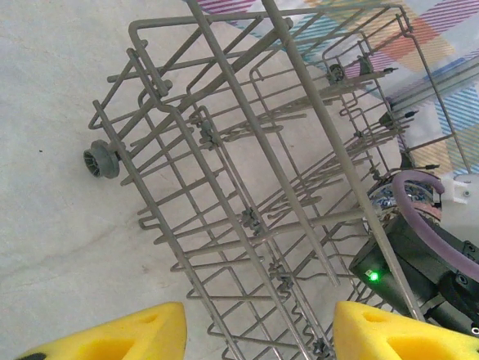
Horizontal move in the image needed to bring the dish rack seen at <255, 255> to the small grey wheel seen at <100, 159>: left.
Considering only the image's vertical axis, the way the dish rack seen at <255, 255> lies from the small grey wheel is down.
